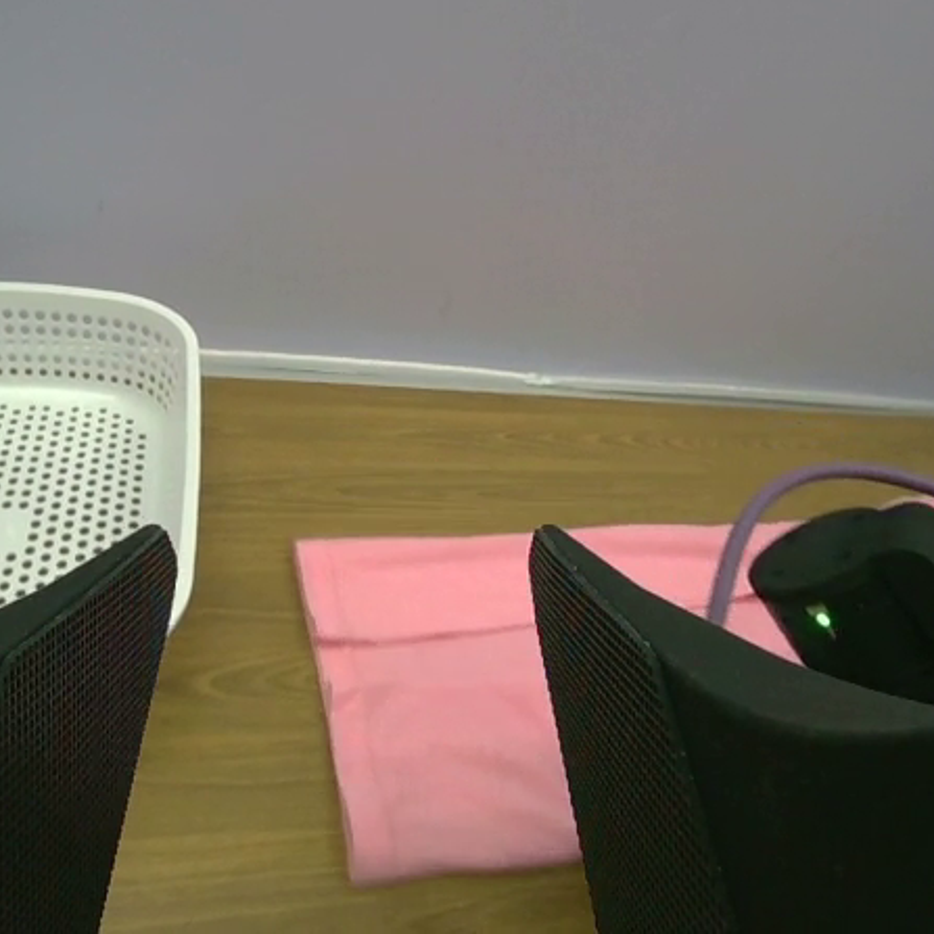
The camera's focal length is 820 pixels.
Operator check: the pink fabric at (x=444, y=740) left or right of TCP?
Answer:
right
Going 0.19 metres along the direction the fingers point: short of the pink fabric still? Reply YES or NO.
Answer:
NO
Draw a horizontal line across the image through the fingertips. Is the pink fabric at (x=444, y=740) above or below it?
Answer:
below
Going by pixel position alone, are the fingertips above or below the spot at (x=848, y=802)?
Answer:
above
